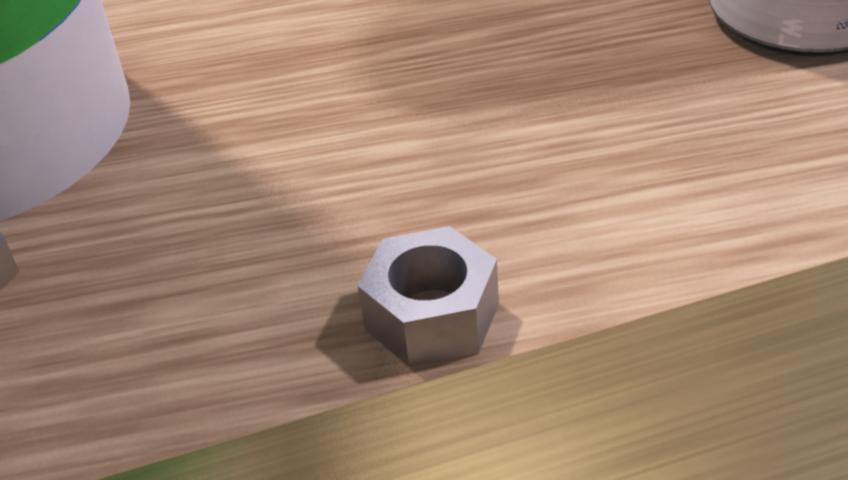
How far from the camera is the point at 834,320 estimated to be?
22.2 centimetres

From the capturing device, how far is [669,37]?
320 millimetres

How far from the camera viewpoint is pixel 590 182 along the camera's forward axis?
0.277 metres

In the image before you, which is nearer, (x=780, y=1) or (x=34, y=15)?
(x=34, y=15)

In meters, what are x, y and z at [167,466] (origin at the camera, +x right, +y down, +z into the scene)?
(-0.047, 0.041, 0.209)

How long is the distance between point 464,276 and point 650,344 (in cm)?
4.4

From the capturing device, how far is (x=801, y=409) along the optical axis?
20.7cm

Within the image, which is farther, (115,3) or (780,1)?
(115,3)

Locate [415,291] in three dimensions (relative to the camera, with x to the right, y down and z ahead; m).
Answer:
(-0.002, 0.011, 0.253)

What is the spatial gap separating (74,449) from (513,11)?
181mm

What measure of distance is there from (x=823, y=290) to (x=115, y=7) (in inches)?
9.16

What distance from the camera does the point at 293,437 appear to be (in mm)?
211

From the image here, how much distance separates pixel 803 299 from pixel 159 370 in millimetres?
133

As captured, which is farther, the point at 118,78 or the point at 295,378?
the point at 118,78

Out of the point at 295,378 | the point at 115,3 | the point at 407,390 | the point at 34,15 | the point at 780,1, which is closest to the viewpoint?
the point at 407,390

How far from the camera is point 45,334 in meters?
0.253

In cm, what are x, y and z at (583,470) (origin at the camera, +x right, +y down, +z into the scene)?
(2.8, 4.0, 20.1)

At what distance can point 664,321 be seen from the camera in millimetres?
225

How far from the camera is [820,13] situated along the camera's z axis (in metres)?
0.295

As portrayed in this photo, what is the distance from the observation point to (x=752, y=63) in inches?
12.12

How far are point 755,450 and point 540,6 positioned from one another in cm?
17.4

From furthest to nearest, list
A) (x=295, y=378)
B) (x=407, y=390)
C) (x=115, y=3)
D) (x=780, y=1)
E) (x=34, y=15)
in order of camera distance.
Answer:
(x=115, y=3) → (x=780, y=1) → (x=34, y=15) → (x=295, y=378) → (x=407, y=390)

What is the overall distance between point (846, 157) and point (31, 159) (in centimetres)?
19.7
